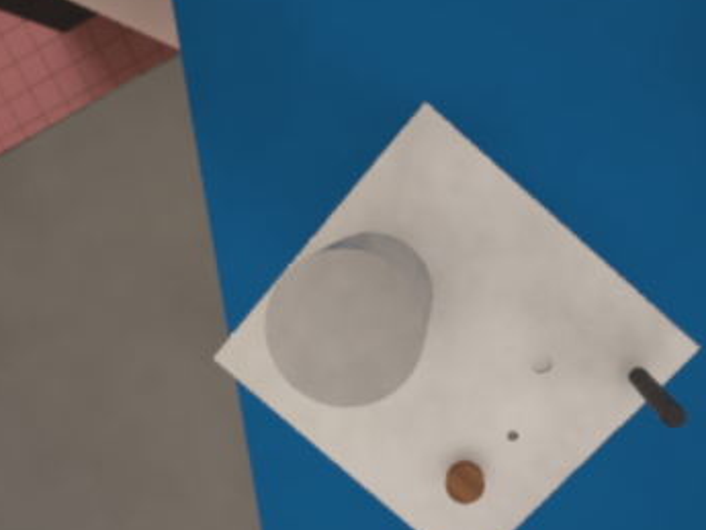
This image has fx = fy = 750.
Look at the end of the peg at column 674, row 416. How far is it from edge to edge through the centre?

approx. 0.8 centimetres

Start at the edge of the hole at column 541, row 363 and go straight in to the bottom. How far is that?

approx. 0.3 centimetres

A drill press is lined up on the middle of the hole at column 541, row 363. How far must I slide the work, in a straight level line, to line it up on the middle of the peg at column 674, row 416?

approx. 3.8 centimetres

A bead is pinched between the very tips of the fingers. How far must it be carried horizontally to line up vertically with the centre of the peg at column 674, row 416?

approx. 7.5 centimetres

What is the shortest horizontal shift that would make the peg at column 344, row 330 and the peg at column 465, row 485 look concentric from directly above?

approx. 8.5 centimetres

